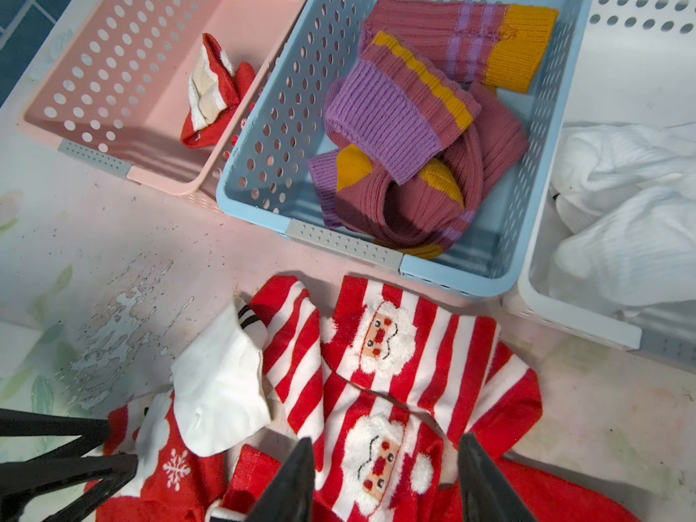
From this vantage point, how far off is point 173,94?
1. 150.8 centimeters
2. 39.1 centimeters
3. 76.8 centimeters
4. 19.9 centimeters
2.
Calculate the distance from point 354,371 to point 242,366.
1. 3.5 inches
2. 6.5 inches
1.
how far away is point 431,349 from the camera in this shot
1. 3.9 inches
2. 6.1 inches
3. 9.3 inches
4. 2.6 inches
3.
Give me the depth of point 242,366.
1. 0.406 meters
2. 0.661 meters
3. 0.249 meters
3.
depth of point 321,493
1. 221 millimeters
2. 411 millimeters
1.
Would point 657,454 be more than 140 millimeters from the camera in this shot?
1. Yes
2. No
1.
